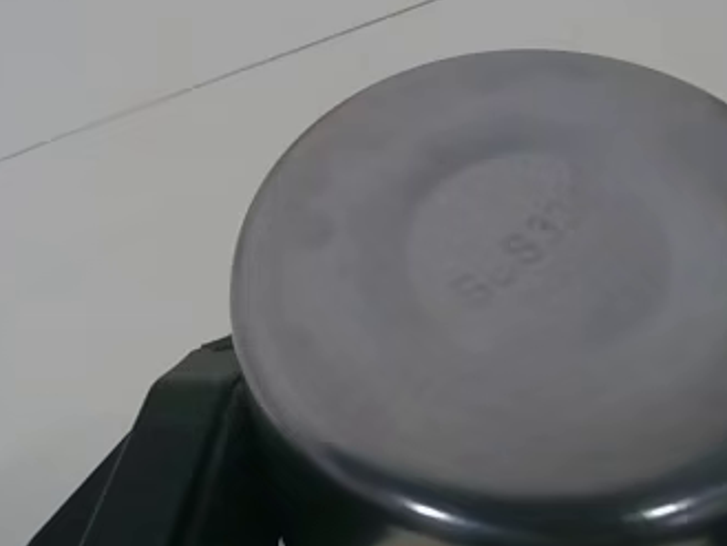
- Find the distance between the cup seen at (546, 266) and the spot at pixel (471, 277). In m, please. Return JSON.
- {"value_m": 0.006}
- Say how far the spot at pixel (381, 18) is from the spot at pixel (398, 354). In m, please. Return JSON.
- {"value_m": 0.173}
- Less than 0.03 m between the lens and the cup seen at (546, 266)? Return JSON.
- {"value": false}
